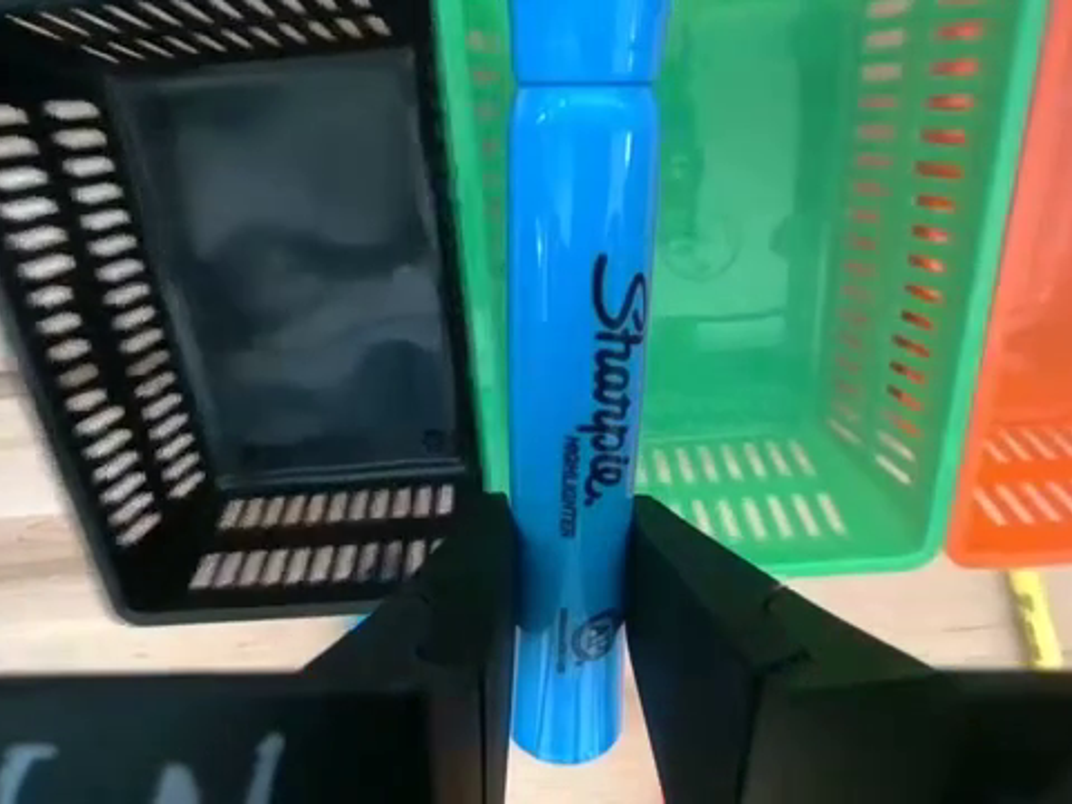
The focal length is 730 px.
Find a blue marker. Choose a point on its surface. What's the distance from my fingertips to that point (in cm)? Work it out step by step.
Where the fingertips would meet: pixel (573, 534), depth: about 11.0 cm
Blue marker: pixel (586, 41), depth: about 7.0 cm
Forward = object depth - fingertip depth = 7.0 - 11.0 = -4.0 cm
Right of the fingertips: about -0.2 cm
Down from the fingertips: about -5.5 cm
Distance = sqrt(forward^2 + right^2 + down^2) = sqrt((-4.0)^2 + (-0.2)^2 + (-5.5)^2) = 6.8 cm
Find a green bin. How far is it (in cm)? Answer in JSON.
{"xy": [845, 101], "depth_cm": 18.9}
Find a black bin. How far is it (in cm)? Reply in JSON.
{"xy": [190, 144], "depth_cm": 19.6}
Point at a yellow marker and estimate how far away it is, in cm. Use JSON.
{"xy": [1028, 588], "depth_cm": 25.1}
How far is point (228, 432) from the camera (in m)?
0.233
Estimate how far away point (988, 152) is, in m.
0.146
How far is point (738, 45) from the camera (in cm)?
18.4
